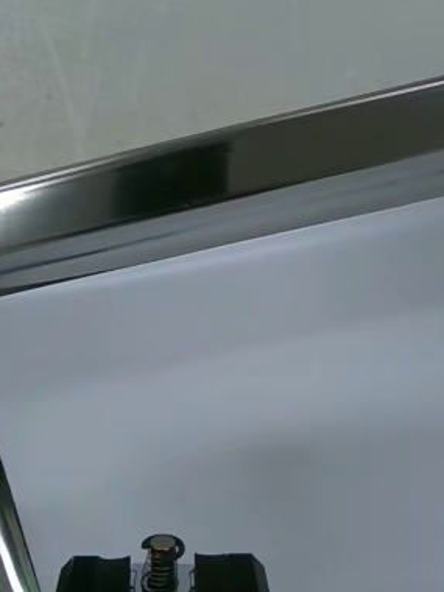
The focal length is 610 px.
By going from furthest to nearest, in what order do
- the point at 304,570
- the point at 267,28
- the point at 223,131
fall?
1. the point at 304,570
2. the point at 267,28
3. the point at 223,131

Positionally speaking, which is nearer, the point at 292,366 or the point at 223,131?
the point at 223,131

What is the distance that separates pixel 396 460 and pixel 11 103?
120 millimetres

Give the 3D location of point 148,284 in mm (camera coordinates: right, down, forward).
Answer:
(-16, -3, 136)

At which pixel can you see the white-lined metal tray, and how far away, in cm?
[281, 155], 10.4 cm

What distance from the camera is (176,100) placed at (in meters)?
0.13

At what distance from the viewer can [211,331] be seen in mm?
139

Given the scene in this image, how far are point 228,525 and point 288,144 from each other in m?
0.09

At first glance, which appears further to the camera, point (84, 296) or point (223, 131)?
point (84, 296)

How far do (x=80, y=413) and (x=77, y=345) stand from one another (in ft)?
0.05

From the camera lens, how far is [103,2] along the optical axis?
12.6 centimetres

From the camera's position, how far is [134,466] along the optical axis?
5.68 inches

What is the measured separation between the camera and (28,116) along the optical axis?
5.09 inches

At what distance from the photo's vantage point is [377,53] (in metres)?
0.13

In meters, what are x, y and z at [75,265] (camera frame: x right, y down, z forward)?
(-0.032, -0.007, 0.132)

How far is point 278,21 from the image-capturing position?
130 mm

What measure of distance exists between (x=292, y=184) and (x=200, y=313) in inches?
1.70

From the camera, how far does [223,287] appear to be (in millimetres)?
138
